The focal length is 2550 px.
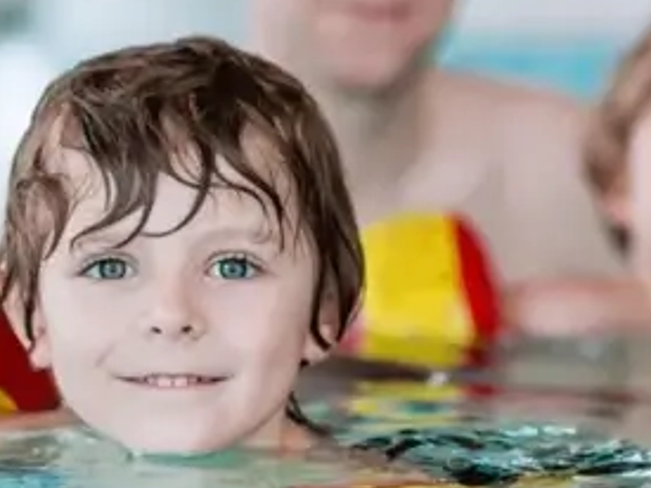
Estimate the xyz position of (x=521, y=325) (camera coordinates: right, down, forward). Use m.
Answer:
(0.25, 0.10, 3.26)

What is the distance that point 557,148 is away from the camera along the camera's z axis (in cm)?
387

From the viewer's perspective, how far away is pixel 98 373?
2032 mm

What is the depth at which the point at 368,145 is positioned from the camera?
12.5ft

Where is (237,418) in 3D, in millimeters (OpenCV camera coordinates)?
(-70, 139, 2039)

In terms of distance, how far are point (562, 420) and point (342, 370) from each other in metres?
0.42

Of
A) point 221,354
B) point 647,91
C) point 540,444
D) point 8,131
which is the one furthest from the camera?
point 8,131

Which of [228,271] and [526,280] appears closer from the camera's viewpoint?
[228,271]

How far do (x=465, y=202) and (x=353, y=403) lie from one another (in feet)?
4.04

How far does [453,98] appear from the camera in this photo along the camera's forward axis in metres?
3.88

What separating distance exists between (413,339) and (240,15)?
15.6 feet

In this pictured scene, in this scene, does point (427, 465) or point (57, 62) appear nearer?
point (427, 465)

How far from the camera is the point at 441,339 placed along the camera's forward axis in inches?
122

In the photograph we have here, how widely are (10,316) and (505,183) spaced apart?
1796mm

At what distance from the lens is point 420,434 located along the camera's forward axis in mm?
2372

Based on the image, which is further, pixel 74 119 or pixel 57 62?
pixel 57 62

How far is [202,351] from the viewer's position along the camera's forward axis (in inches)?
78.1

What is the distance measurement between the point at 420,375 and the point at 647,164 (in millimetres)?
495

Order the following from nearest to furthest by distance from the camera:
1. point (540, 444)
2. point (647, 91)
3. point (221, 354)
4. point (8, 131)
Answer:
1. point (221, 354)
2. point (540, 444)
3. point (647, 91)
4. point (8, 131)

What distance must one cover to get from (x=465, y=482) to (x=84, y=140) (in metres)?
0.42

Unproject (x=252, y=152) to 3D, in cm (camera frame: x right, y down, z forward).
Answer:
(-6, -7, 202)

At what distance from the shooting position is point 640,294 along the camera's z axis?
3308mm

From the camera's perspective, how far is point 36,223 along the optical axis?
2050 mm
